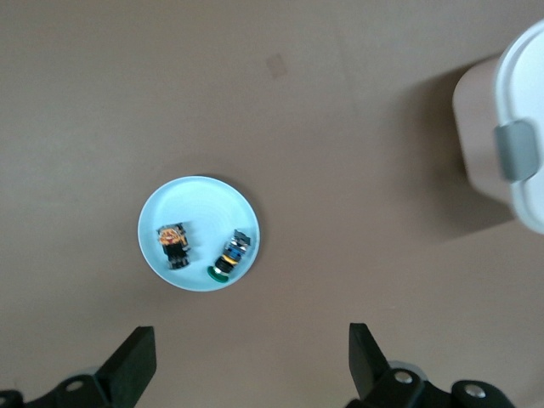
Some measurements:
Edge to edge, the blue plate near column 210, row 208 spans 7.3 inches.
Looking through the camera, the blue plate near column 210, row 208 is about 20.2 inches away.
